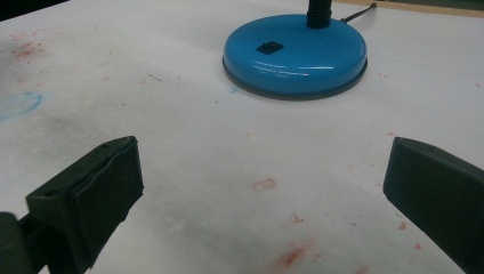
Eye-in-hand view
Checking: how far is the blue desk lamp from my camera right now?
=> 214 millimeters.
